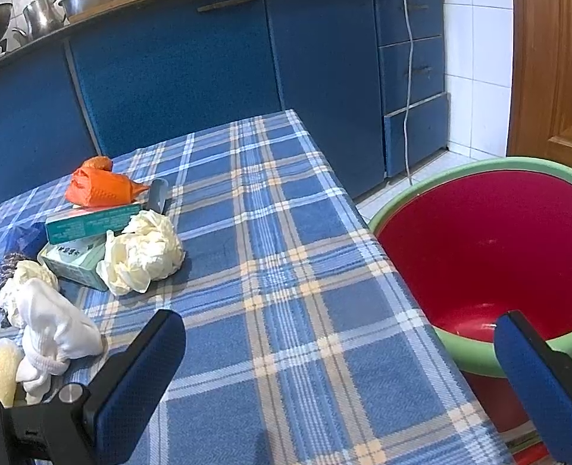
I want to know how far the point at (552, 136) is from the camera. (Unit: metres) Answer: 0.966 m.
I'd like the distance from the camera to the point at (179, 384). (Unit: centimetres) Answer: 19.7 cm.
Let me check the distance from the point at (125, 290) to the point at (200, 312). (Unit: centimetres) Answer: 6.4 cm.
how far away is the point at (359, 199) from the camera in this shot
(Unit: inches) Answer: 49.3 in.
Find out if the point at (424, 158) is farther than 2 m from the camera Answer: No.
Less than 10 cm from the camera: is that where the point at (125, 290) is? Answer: No.
